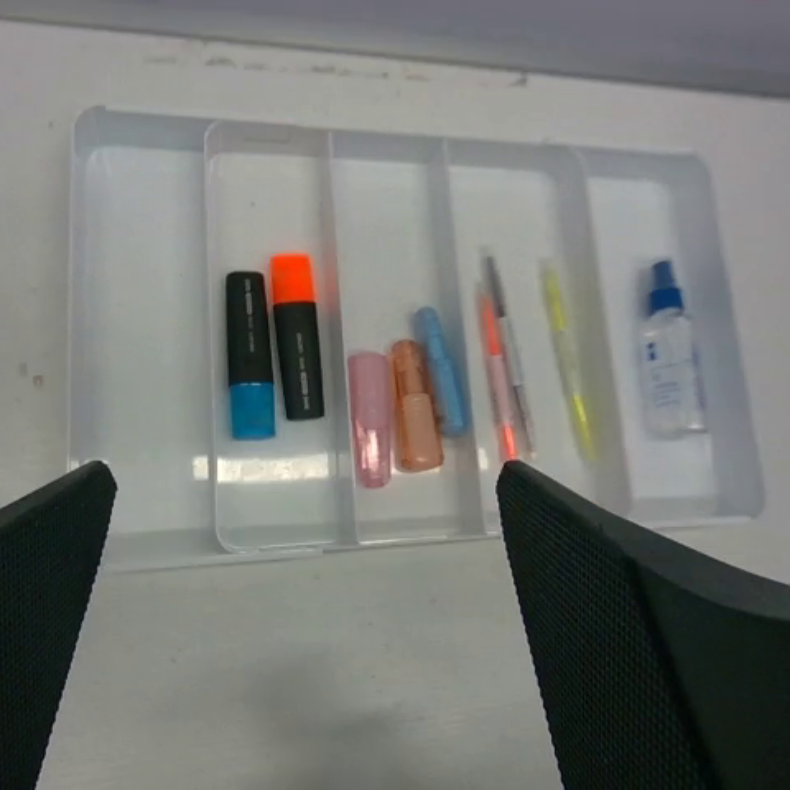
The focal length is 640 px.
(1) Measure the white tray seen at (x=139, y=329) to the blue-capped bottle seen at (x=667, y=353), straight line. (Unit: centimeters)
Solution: 36.2 centimeters
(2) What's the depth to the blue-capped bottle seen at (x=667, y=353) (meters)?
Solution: 0.453 meters
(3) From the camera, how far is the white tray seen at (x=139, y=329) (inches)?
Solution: 15.5 inches
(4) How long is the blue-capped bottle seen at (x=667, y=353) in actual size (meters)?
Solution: 0.129 meters
